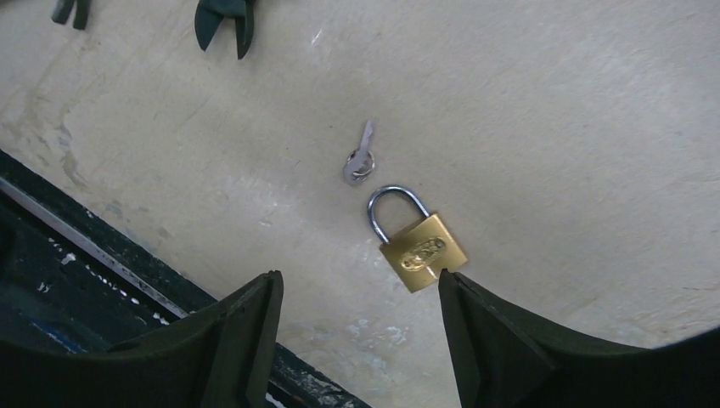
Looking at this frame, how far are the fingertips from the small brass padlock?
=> 2.1 inches
